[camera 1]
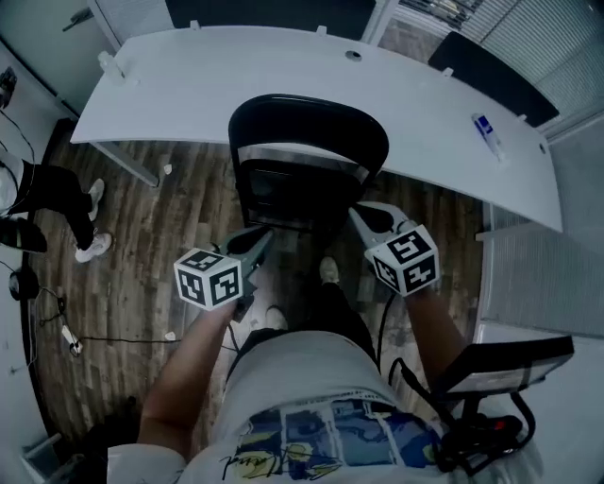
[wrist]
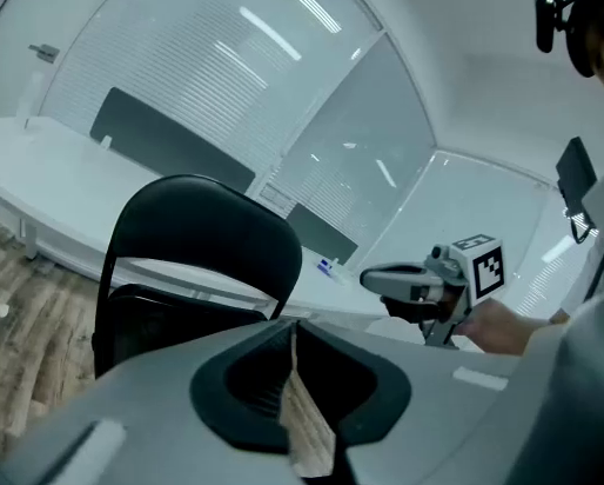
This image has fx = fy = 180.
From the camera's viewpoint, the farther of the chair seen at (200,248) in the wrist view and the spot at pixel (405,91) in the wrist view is the spot at pixel (405,91) in the wrist view.
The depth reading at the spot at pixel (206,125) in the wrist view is 638 mm.
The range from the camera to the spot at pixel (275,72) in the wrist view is 649 mm.
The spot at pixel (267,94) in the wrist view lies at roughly 692 mm from the camera.
